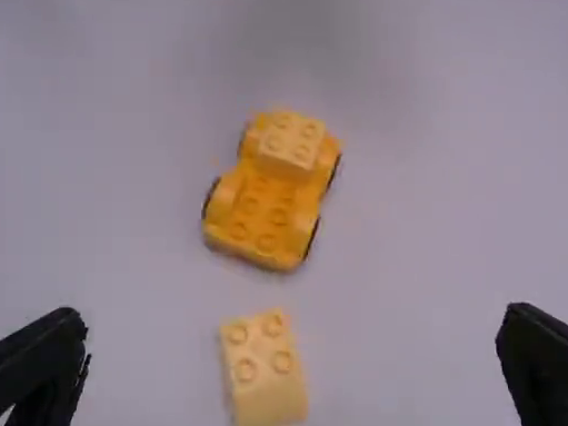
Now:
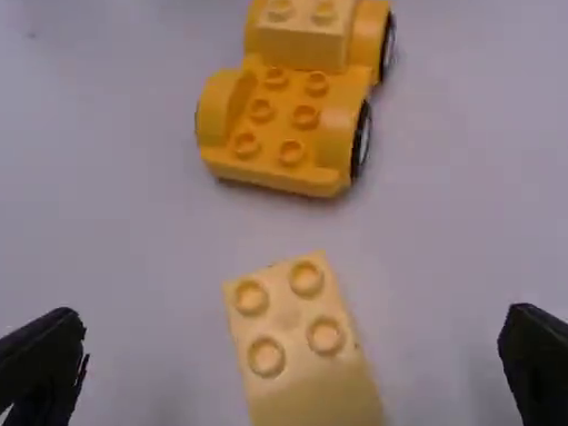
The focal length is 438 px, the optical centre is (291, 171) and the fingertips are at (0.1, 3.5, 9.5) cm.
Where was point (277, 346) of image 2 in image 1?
[252, 365]
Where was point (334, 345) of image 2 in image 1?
[287, 367]
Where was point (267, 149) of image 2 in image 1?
[253, 236]
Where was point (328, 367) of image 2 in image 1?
[282, 380]
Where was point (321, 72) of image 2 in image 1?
[291, 186]
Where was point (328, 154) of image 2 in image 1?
[292, 244]
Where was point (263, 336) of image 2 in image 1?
[245, 358]
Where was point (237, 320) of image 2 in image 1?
[229, 347]
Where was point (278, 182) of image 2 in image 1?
[256, 258]
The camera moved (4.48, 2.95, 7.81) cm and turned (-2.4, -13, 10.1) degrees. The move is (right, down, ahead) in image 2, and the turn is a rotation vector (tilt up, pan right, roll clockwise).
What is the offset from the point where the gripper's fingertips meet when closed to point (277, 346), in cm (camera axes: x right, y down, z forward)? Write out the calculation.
In image 1: (252, 365)
Lens distortion: small
Corrected for the turn = (252, 365) rotated by (2.4, 13, -10.1) degrees = (384, 341)
Shift in x = 384 - 277 = 107 px
Pixels from centre = 384 - 291 = 93 px
Depth = (focal length × move right - pixels from centre × move ahead) / shift = (438 × 4.48 - 93 × 7.81) / 107 = (1962.24 - 726.33) / 107 = 1235.91 / 107 = 11.6 cm
Right of the camera = (x - centre x) × depth / focal length = (277 - 291) × 11.6 / 438 = -0.4 cm
Down from the camera = (y - centre y) × depth / focal length = (346 - 171) × 11.6 / 438 = 4.6 cm
From the fingertips = (right, down, depth) - fingertips = (-0.4, 4.6, 11.6) - (0.1, 3.5, 9.5) = (-0.5, 1.1, 2.1) cm
Would the fingertips close on that exact spot? no
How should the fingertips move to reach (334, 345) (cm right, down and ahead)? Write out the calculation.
In image 1: (287, 367)
Lens distortion: small
Corrected for the turn = (287, 367) rotated by (2.4, 13, -10.1) degrees = (420, 340)
Shift in x = 420 - 334 = 86 px
Pixels from centre = 420 - 291 = 129 px
Depth = (focal length × move right - pixels from centre × move ahead) / shift = (438 × 4.48 - 129 × 7.81) / 86 = (1962.24 - 1007.49) / 86 = 954.75 / 86 = 11.1 cm
Right of the camera = (x - centre x) × depth / focal length = (334 - 291) × 11.1 / 438 = 1.1 cm
Down from the camera = (y - centre y) × depth / focal length = (345 - 171) × 11.1 / 438 = 4.4 cm
From the fingertips = (right, down, depth) - fingertips = (1.1, 4.4, 11.1) - (0.1, 3.5, 9.5) = (1.0, 0.9, 1.6) cm
Would the fingertips close on that exact spot? maybe
